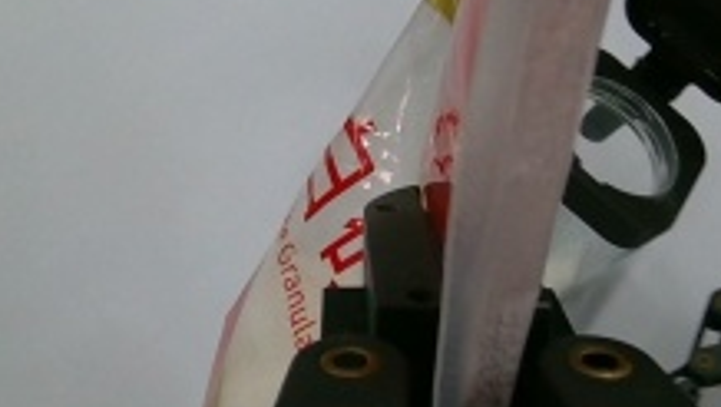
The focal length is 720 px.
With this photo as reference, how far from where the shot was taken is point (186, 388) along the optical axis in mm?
261

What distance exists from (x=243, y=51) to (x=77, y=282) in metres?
0.139

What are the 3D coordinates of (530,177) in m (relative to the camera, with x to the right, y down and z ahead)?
(0.015, -0.002, 0.064)

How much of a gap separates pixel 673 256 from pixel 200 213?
0.812 feet

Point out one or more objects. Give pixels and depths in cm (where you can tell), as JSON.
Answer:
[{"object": "jar", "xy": [630, 153], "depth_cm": 31.2}, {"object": "frosted seam strip", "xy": [501, 173]}]

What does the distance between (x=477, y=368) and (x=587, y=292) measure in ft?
0.960

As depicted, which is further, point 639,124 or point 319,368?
point 639,124

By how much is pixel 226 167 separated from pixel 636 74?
18.0cm

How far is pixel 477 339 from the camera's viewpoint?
0.072 metres

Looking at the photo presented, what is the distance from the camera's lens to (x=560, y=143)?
0.206 ft

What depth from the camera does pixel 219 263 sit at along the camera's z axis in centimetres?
29.0

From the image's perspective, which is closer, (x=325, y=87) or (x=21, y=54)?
(x=21, y=54)

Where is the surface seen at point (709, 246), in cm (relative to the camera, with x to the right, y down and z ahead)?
(19.2, 2.4, 39.4)

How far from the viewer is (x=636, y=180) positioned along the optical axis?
11.97 inches

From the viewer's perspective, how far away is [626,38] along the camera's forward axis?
456 millimetres

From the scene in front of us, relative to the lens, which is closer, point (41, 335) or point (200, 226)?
point (41, 335)

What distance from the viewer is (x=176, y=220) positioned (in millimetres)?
292

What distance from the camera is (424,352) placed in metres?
0.085
